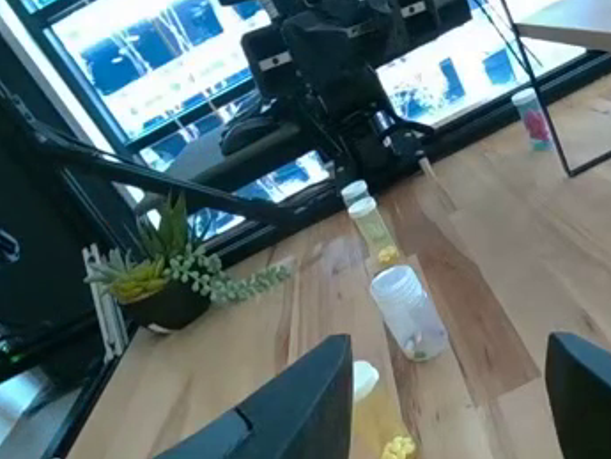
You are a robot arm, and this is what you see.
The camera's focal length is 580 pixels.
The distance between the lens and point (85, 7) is two hundred eighty-five centimetres.
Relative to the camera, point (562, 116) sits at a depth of sixty-three centimetres.
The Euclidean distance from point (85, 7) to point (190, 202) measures two hundred forty-seven centimetres.
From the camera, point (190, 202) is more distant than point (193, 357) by sixteen centimetres.
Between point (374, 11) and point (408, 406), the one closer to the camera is point (408, 406).
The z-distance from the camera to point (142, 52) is two hundred eighty-nine centimetres.
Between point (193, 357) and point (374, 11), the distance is thirty-eight centimetres.
